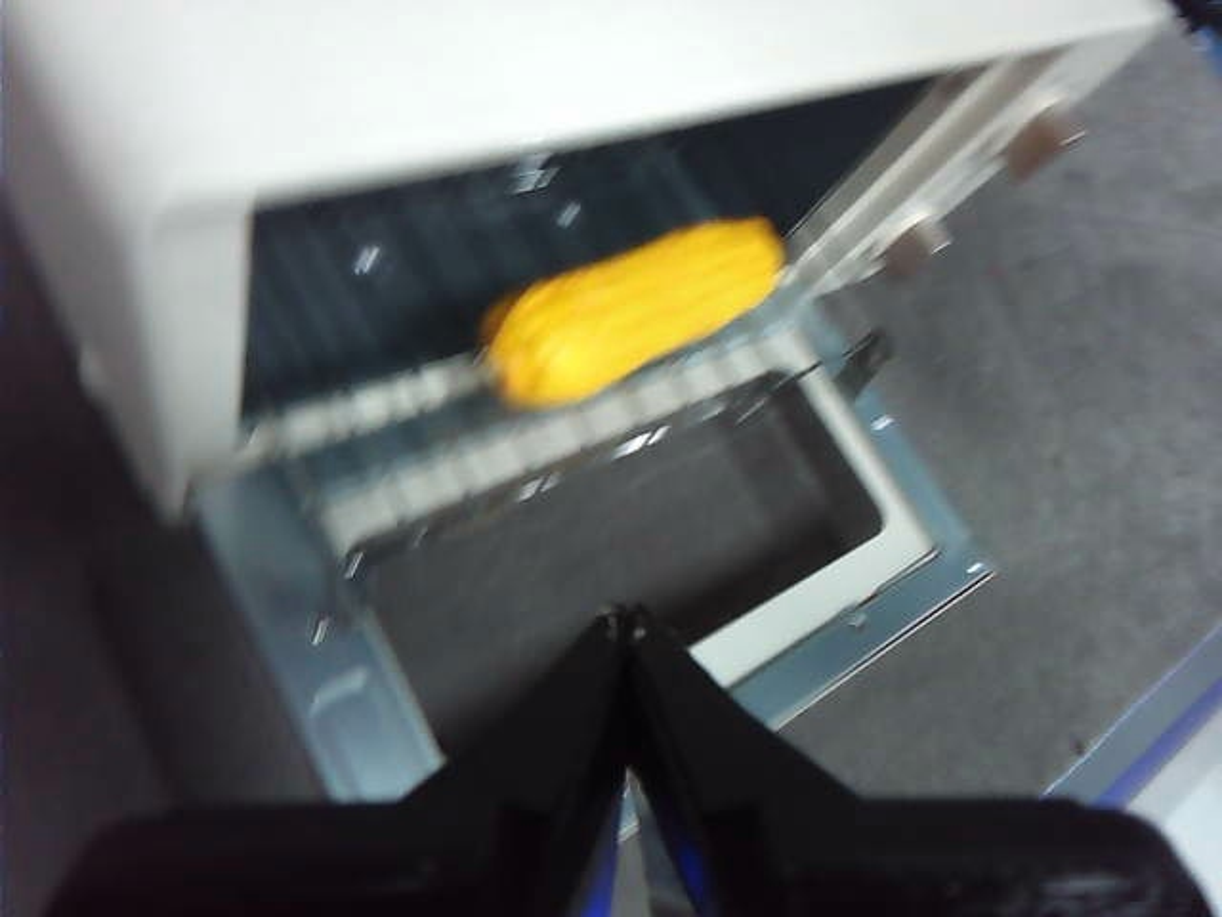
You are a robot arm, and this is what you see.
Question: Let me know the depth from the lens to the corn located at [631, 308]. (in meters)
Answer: 0.284 m

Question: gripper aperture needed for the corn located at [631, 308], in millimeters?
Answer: 38 mm

